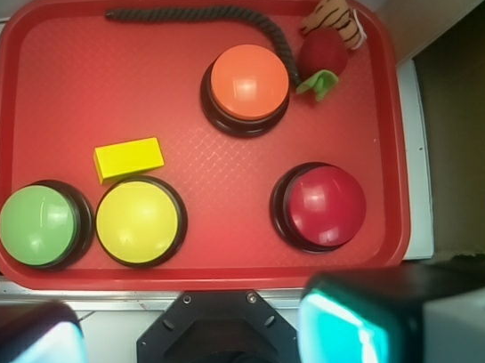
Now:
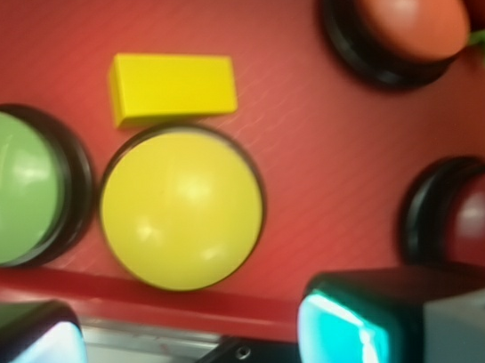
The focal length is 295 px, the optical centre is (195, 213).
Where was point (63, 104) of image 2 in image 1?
[70, 176]
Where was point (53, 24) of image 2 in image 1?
[59, 134]
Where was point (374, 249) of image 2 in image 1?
[260, 229]
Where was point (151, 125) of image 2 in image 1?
[118, 179]
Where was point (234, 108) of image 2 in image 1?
[162, 163]
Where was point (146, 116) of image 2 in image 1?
[114, 177]
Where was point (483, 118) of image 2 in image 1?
[321, 138]
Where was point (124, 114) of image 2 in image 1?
[103, 177]
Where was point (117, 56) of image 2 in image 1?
[95, 148]
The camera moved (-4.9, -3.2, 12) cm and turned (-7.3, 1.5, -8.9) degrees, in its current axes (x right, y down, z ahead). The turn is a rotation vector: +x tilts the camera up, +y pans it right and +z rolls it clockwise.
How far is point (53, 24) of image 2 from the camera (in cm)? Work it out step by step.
In image 1: (59, 134)
Lens distortion: too large to triangulate
Depth by eye ≈ 14.8 cm
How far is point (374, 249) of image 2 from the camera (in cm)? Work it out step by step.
In image 1: (260, 229)
Lens distortion: too large to triangulate
Depth by eye ≈ 16.6 cm
